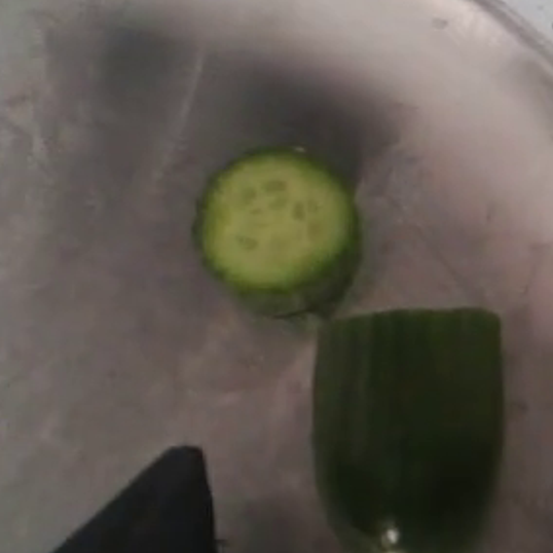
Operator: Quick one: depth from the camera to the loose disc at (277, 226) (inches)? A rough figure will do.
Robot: 5 inches
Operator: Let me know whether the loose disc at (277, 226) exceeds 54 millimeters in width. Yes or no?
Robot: no
